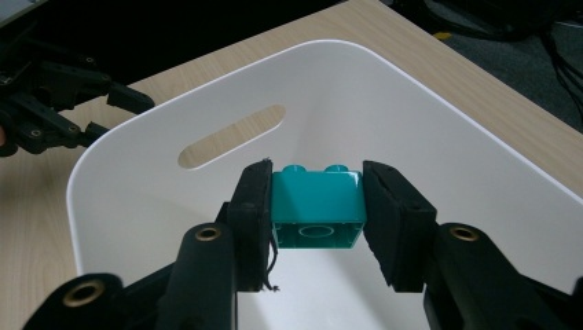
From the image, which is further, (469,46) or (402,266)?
(469,46)

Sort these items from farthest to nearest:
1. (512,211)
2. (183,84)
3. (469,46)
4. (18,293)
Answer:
(469,46) > (183,84) > (18,293) > (512,211)

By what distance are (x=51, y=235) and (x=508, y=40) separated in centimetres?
174.0

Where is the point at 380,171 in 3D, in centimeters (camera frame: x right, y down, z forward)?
(2.7, 0.2, 9.2)

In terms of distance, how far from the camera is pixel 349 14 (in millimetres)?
469

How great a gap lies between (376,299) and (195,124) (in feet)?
0.618

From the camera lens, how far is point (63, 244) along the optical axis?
281 millimetres

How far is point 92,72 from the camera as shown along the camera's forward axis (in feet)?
0.882

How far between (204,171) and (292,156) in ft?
0.270

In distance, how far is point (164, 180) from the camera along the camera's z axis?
7.85 inches

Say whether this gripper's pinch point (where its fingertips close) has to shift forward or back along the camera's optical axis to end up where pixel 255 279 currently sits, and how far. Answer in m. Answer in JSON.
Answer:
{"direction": "back", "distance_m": 0.035}

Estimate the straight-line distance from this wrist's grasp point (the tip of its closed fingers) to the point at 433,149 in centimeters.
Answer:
9.9

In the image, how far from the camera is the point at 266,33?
1.480 feet

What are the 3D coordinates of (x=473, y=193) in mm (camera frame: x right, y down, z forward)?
(101, 16, 165)

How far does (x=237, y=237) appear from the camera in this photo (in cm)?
7.3

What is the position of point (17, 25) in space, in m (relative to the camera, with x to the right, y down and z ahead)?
(-0.181, -0.092, 0.197)

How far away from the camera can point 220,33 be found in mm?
607

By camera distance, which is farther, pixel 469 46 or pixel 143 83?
pixel 469 46

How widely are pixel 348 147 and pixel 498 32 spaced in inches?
60.71

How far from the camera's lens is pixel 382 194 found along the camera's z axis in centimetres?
8.3

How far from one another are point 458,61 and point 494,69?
111.9 cm

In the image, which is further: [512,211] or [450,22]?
[450,22]

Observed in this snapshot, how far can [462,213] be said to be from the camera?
0.179 metres

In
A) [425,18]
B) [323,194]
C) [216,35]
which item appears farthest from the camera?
[425,18]

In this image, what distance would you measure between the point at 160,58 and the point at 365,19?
385 millimetres

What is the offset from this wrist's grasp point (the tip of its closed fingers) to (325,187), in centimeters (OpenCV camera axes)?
(0.2, 0.1, -1.5)

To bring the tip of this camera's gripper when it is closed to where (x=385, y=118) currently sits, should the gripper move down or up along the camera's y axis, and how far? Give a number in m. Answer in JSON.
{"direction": "up", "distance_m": 0.037}
